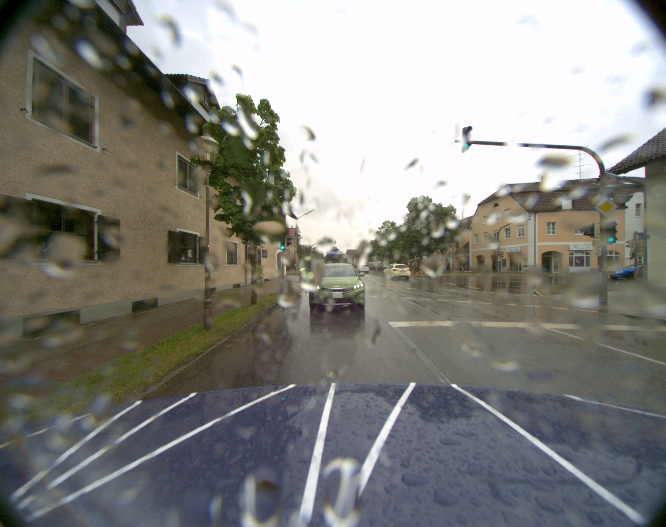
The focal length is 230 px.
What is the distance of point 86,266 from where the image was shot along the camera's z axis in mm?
5786

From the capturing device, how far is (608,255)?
94.0 feet

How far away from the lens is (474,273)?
34.4 metres

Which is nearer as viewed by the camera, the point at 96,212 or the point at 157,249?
the point at 96,212

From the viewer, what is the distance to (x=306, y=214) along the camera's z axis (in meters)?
28.7

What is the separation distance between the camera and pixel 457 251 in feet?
155

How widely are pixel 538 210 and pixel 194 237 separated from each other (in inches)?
1486

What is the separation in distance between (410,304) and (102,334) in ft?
29.8

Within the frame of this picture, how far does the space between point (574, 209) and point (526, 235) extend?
5598mm

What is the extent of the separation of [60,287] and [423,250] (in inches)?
1594

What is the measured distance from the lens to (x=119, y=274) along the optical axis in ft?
21.5

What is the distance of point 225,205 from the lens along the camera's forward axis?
674cm

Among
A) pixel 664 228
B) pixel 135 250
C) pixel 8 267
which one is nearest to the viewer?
pixel 8 267

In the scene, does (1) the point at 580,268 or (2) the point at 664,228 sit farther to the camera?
(1) the point at 580,268

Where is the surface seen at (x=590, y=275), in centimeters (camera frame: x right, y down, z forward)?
(3033, 108, 2774)

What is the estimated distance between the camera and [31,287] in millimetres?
4694

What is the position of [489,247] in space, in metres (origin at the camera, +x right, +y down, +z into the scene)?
(24.95, -2.92, 37.61)

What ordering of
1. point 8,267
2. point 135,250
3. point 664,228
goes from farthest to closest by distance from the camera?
1. point 664,228
2. point 135,250
3. point 8,267

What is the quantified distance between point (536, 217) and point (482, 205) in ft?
33.5

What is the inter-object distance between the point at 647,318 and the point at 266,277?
19038 millimetres

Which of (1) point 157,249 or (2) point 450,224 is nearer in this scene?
(1) point 157,249

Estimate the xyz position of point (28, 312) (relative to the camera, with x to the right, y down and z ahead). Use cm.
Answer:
(-610, 92, 466)

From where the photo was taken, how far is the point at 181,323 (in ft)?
20.9
